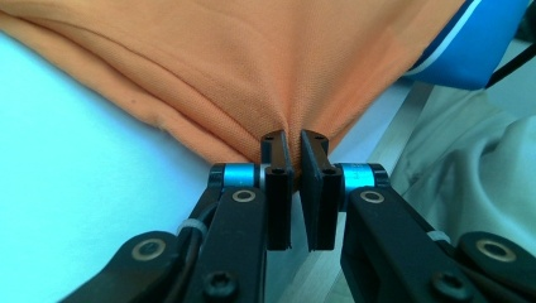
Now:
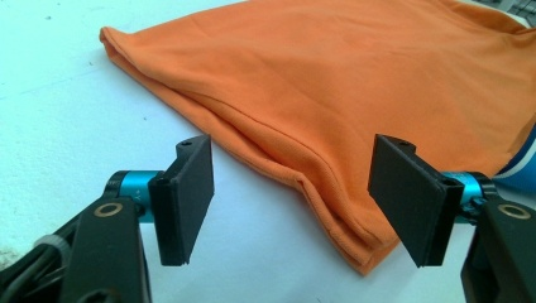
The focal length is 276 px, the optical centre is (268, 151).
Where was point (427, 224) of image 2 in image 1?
on the gripper
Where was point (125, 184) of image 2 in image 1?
on the gripper
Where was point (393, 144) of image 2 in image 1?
on the gripper
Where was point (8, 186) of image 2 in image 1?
out of view
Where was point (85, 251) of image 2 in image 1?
on the gripper
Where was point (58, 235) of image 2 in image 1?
on the gripper
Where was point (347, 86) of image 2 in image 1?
out of view
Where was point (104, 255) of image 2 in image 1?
on the gripper
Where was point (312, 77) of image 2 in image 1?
out of view
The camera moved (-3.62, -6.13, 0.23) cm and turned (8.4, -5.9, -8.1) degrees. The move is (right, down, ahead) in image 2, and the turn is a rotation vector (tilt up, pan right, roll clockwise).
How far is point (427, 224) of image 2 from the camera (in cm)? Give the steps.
Match in image 1: it moves with the camera, so can't triangulate
Depth ≈ 7.5 cm
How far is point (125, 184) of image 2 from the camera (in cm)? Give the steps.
Match in image 1: it moves with the camera, so can't triangulate
Depth ≈ 8.0 cm
